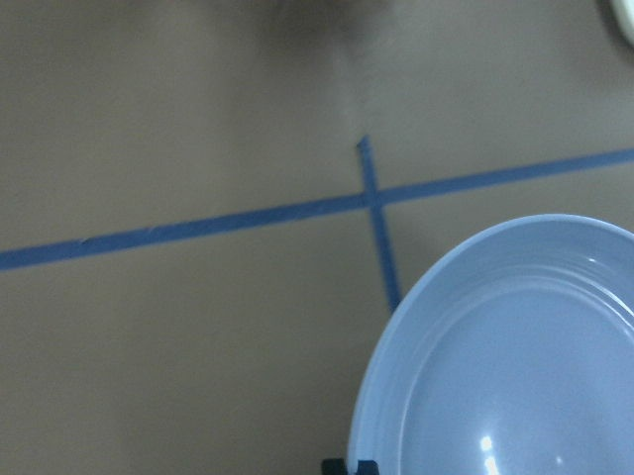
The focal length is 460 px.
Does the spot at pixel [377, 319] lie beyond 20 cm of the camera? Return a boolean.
True
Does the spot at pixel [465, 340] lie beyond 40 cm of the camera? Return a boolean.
False
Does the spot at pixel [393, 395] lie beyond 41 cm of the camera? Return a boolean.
False
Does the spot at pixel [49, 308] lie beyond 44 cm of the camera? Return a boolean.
False
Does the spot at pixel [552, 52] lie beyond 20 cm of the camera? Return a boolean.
True
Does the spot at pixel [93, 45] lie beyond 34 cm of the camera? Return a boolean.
False
